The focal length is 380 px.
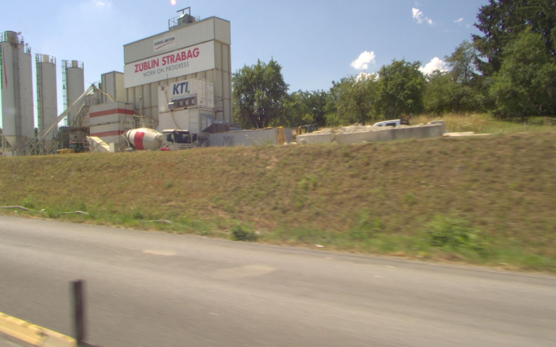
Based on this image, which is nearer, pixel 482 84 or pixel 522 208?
pixel 522 208

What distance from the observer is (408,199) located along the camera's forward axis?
11.1 m

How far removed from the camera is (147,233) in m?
9.31

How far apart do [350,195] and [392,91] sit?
4189cm

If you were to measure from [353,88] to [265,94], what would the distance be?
428 inches

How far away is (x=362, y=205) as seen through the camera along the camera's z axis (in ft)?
37.4

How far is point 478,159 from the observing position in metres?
11.8

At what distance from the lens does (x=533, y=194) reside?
1018 cm

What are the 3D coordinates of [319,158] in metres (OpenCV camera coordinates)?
(1.52, -0.55, 14.40)

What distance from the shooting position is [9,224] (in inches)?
410

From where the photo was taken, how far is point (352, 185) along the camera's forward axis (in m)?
12.5

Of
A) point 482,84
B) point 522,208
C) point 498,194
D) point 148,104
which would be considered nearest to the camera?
point 522,208

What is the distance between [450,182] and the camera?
37.3ft

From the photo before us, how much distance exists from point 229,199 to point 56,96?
194 ft

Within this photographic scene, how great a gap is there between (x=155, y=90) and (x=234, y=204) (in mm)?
39112

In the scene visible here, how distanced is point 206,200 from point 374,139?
773 cm

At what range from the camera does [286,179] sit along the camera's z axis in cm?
1387

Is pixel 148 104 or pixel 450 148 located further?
pixel 148 104

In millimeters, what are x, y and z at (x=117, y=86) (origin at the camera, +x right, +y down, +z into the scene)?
(-22655, -11856, 52135)

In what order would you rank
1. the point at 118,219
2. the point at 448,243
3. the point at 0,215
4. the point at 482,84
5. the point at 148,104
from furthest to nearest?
the point at 482,84 → the point at 148,104 → the point at 0,215 → the point at 118,219 → the point at 448,243

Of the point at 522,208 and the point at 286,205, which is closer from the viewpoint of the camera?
the point at 522,208

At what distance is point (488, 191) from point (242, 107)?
4250 centimetres

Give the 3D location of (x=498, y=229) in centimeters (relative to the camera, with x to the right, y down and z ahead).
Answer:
(512, 124, 940)
